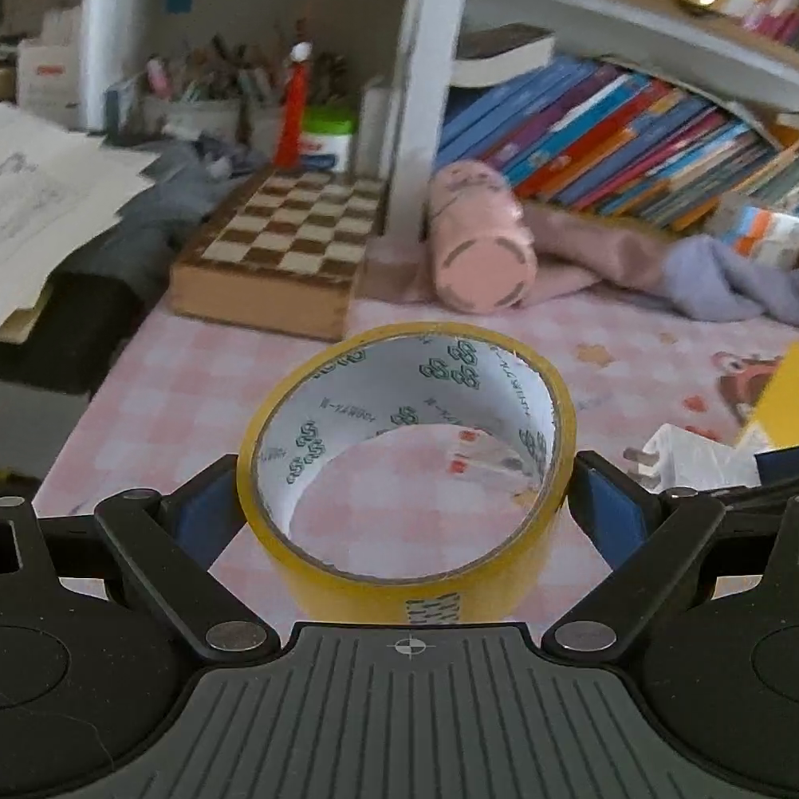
### If a depth cutoff kept only the closer of the yellow tape roll at <408, 374> and the pink roll at <479, 238>, would the yellow tape roll at <408, 374> be cut out?
no

### With focus locked on the yellow tape roll at <408, 374>, does the pink roll at <479, 238> sit behind the focus or in front of the focus?
behind the focus

